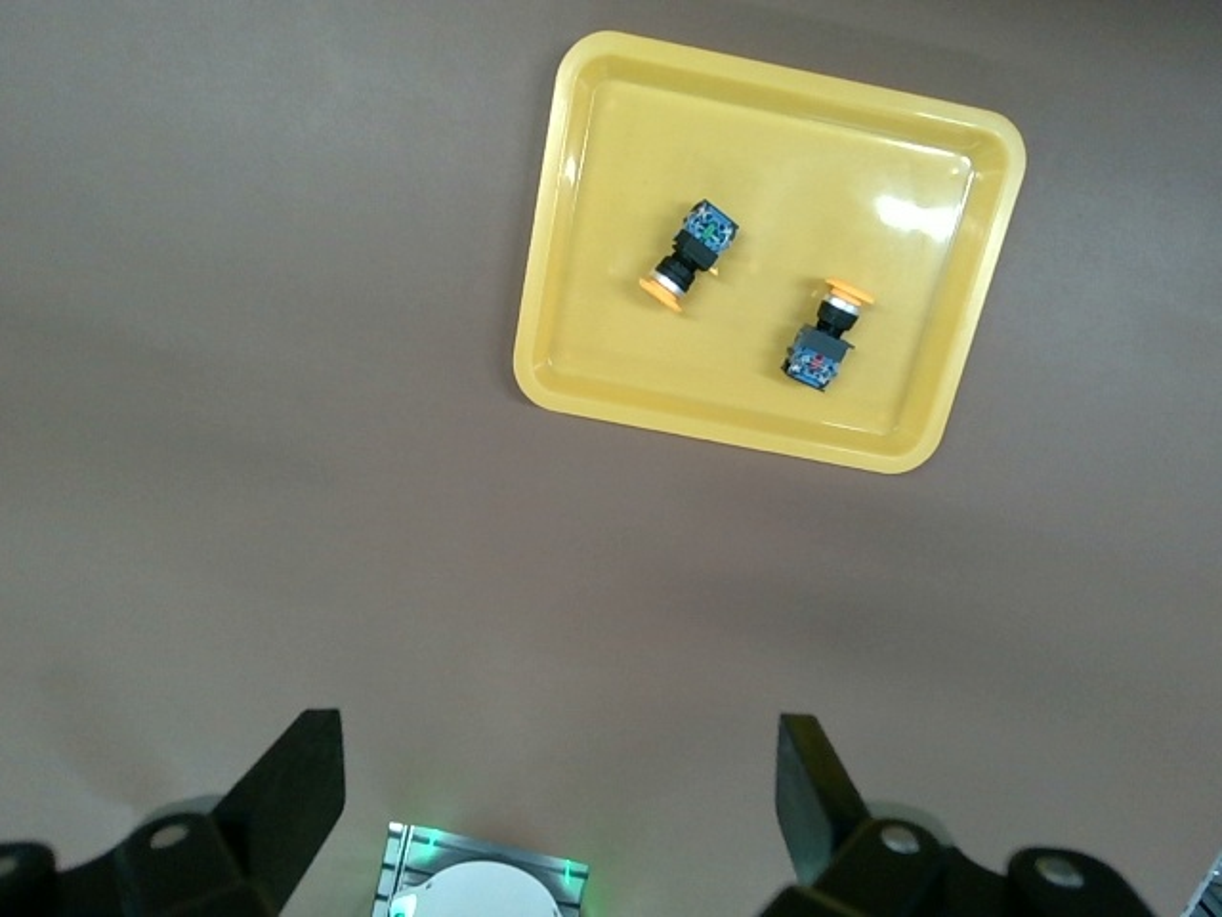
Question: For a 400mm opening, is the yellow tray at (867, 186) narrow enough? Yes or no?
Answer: Yes.

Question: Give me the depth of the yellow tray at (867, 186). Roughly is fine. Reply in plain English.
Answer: In camera coordinates, the yellow tray at (867, 186) has a depth of 54cm.

